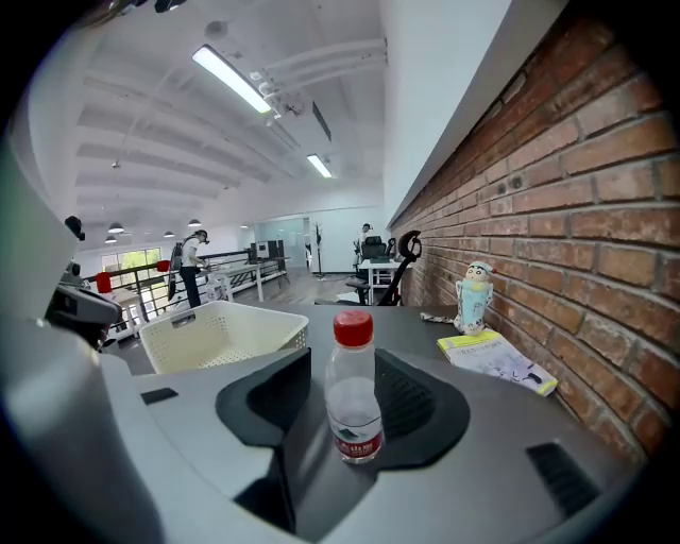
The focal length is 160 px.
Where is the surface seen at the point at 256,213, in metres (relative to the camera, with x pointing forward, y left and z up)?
(5.401, 3.199, 2.176)

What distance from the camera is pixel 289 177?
4.998 metres

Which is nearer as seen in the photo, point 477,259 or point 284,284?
point 477,259

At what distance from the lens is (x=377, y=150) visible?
309.8cm

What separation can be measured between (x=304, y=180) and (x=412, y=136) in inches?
199.63

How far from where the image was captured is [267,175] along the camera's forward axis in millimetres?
4873

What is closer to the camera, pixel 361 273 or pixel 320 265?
pixel 361 273

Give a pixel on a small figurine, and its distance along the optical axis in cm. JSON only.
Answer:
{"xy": [472, 298], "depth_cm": 38.4}

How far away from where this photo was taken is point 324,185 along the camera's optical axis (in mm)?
4891

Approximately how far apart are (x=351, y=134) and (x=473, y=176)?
10.301 feet

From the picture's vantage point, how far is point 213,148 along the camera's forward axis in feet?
8.866

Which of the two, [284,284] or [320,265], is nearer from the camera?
[284,284]

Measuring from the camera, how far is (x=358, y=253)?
4.745 metres

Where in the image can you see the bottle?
(350, 404)

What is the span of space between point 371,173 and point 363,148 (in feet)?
4.863

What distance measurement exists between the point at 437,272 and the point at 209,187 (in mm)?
6965

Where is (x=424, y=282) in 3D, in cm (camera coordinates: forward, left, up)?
(127.8, -70.6, -9.6)

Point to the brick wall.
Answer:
(574,211)

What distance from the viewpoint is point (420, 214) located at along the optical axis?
4.300 ft

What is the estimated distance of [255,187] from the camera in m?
5.243
